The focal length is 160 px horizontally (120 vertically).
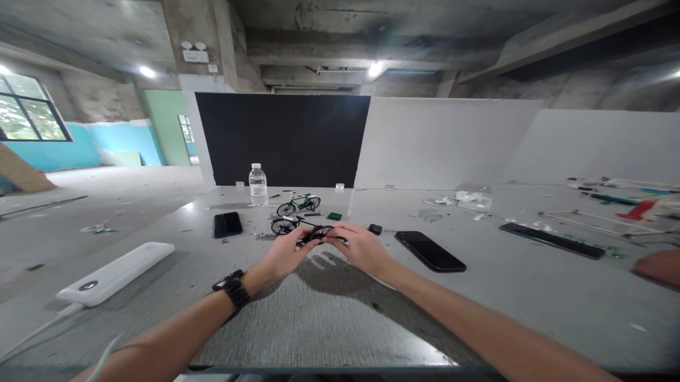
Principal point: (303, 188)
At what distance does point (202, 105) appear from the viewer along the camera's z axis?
2.559 ft

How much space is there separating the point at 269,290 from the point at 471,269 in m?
0.427

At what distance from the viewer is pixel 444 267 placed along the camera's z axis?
0.355 meters

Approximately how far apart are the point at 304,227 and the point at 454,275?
13.28 inches

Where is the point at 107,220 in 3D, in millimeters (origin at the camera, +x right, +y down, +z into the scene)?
(-2182, 476, 1837)

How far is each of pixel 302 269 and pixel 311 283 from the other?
0.132 feet

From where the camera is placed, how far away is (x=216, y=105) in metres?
0.801

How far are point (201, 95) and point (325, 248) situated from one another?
99.9 centimetres

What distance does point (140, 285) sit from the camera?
0.300 metres

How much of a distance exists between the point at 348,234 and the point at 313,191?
598mm

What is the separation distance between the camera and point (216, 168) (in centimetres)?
91.0

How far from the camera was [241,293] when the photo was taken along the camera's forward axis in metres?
0.240

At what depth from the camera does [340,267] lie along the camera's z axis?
0.350 m

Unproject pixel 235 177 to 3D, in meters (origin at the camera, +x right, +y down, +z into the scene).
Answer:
(-0.395, -0.081, 0.966)

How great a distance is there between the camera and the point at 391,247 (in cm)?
42.0

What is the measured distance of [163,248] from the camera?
36.9 centimetres

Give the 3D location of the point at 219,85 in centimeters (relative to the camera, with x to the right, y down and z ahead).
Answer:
(-90.2, -146.4, 176.8)

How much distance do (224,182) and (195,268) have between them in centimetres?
71.6
